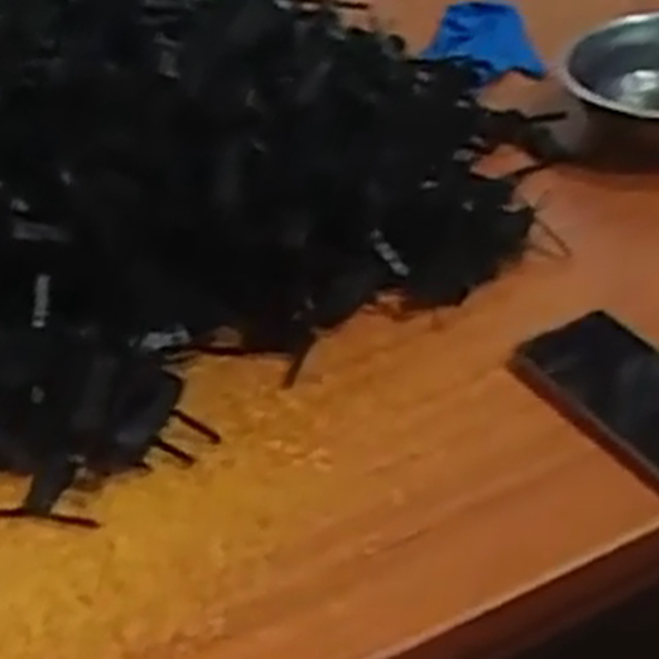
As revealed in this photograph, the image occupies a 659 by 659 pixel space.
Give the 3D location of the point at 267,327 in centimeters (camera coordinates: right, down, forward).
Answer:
(-4.3, -0.2, 81.9)

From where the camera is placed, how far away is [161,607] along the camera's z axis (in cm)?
63.2

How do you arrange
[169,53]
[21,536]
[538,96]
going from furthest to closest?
[538,96] → [169,53] → [21,536]

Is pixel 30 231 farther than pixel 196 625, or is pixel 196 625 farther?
pixel 30 231

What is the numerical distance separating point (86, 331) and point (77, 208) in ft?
0.277

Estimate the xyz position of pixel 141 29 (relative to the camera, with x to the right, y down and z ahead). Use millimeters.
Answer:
(-121, -193, 754)

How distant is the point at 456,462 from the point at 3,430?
0.273 m

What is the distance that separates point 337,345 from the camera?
79.9 cm

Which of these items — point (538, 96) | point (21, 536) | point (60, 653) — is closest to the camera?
point (60, 653)

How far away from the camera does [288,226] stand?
0.780m

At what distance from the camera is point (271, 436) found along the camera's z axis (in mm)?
733

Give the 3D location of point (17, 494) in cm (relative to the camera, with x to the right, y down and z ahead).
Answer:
(-19.1, 10.1, 71.5)

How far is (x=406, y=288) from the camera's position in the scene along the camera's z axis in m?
0.827

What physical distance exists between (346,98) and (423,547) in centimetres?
35.4

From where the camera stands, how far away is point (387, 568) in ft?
2.103

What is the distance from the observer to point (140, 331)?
75.6 cm

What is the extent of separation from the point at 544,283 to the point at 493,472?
169mm

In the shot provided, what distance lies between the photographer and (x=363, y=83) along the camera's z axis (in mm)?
884

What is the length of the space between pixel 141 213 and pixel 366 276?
0.164 meters

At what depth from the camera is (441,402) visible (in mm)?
748

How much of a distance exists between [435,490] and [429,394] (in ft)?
0.282

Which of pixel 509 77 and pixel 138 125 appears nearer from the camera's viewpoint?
pixel 138 125

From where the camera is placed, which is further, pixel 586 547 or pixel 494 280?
pixel 494 280
